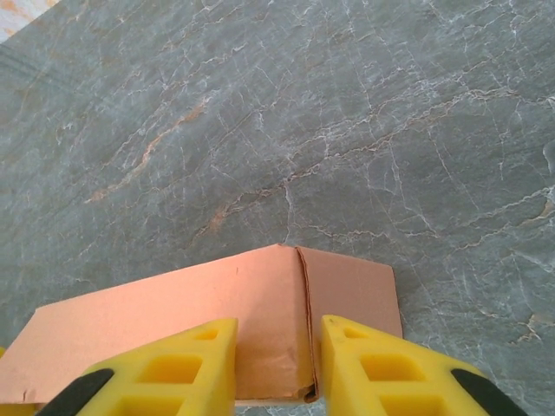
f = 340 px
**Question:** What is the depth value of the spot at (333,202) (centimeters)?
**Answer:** 20.6

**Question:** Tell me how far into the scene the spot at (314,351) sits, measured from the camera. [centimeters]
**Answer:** 8.8

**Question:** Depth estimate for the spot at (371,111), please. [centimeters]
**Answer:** 20.4

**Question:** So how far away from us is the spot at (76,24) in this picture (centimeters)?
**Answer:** 44.9

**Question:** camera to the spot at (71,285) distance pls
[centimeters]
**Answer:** 33.5

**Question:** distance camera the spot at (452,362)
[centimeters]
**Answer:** 6.7

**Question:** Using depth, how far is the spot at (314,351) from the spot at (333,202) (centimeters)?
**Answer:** 12.7

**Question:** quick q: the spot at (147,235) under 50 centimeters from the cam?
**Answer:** Yes.

